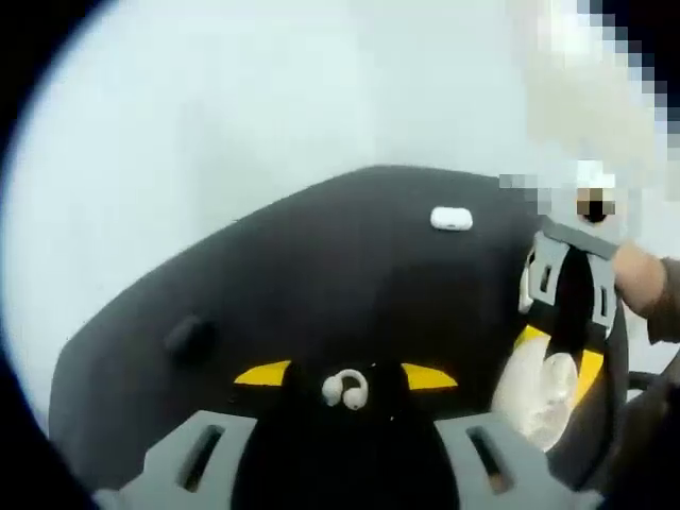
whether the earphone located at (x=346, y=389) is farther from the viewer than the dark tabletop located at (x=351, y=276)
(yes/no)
no
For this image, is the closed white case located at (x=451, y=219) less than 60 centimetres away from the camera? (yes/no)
yes
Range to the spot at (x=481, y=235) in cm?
24.8
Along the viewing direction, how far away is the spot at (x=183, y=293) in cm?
25.0
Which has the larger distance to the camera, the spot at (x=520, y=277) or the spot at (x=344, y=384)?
spot at (x=520, y=277)
